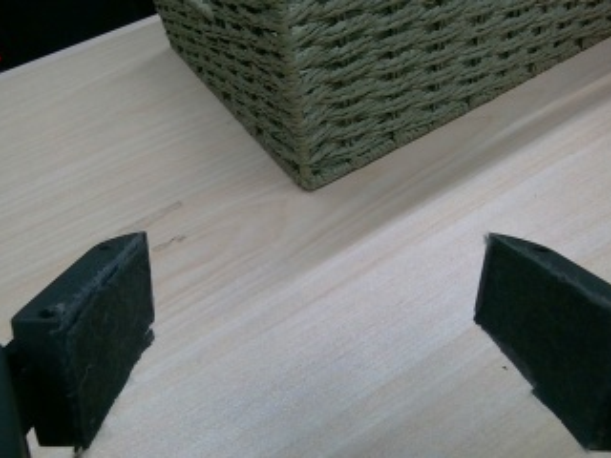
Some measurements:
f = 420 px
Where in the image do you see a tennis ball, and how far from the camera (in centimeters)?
I can't tell, because I don't see any tennis ball.
How far away does the basket at (407,77) sit from the point where this was shot? Give it in centimeters. Tell me briefly.
It's roughly 21.8 centimetres from the lens.
Which object lies further away from the lens, the spot at (548,340) or the spot at (195,205)? Tell me briefly.
Farther: the spot at (195,205)
